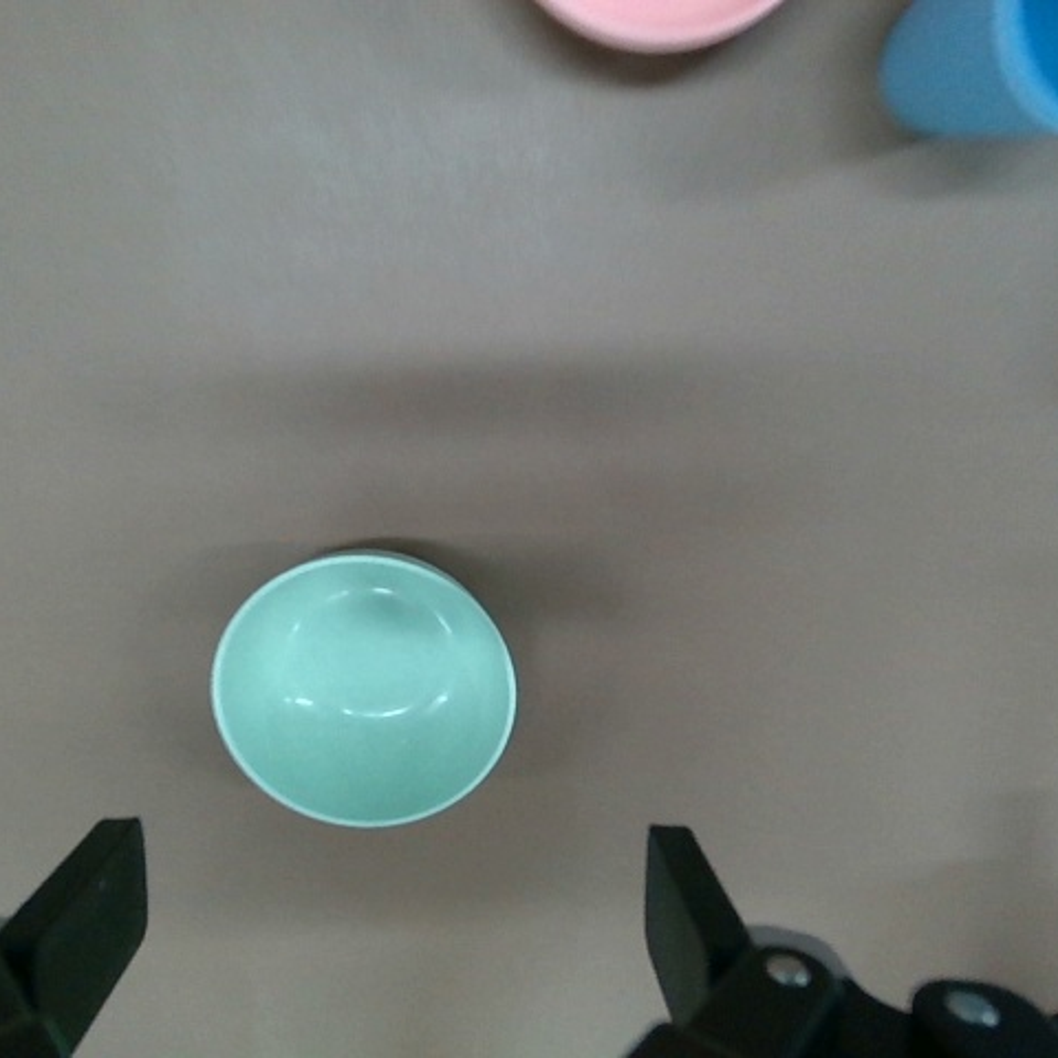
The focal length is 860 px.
Guess how far the green bowl at x=366, y=691 is from the lens.
A: 0.09 m
B: 0.20 m
C: 0.04 m
D: 0.43 m
D

I'm wondering whether the green bowl at x=366, y=691 is less wide than 0.1 m.
A: Yes
B: No
B

